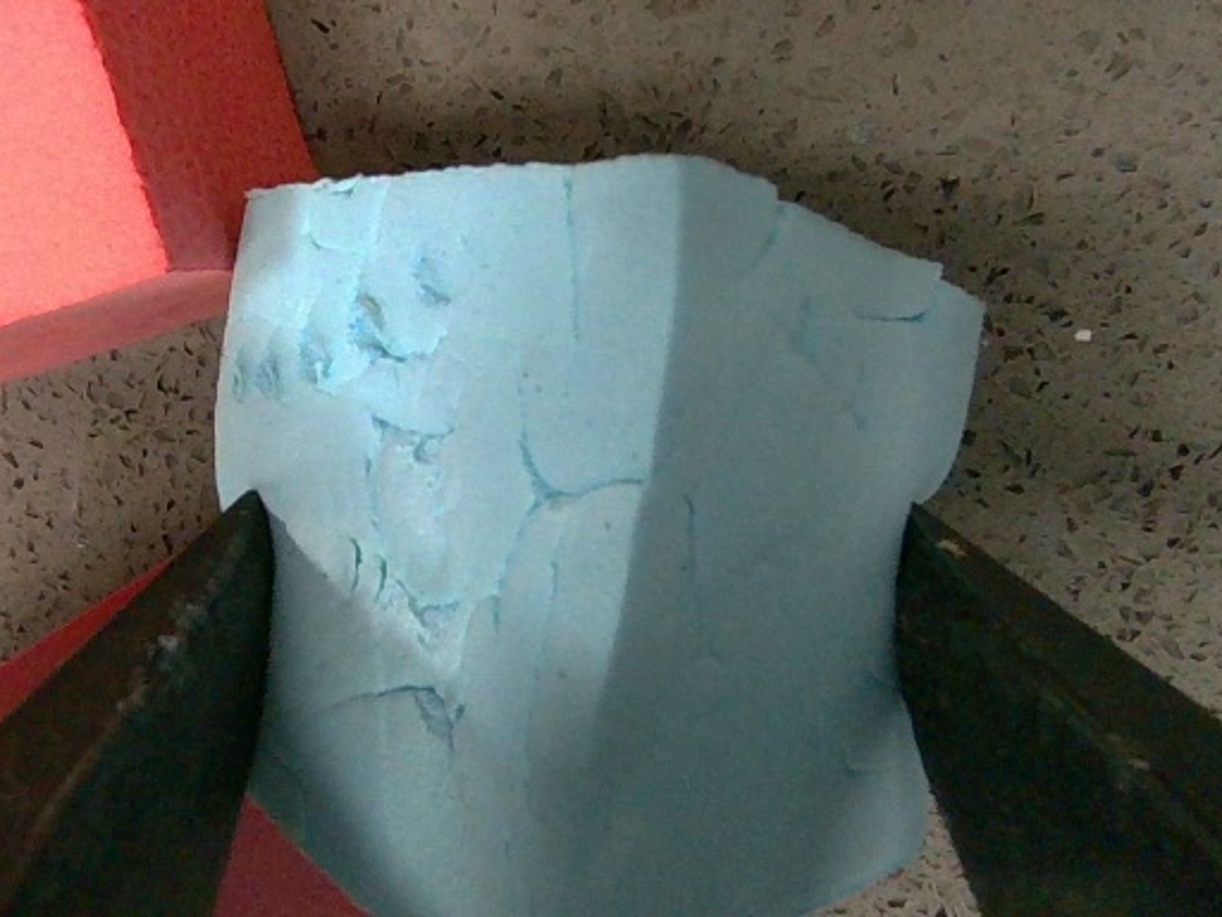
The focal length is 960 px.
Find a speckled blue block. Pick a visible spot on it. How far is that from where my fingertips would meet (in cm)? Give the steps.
Where the fingertips would meet: pixel (577, 531), depth ≈ 10.2 cm
Speckled blue block: pixel (590, 433), depth ≈ 7.6 cm
Forward = object depth - fingertip depth = 7.6 - 10.2 = -2.6 cm
Right of the fingertips ≈ -0.2 cm
Down from the fingertips ≈ -1.2 cm
Distance = √(forward² + right² + down²) = √((-2.6)² + (-0.2)² + (-1.2)²) = 2.9 cm
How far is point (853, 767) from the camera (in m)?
0.087
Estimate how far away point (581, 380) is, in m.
0.077
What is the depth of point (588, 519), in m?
0.076
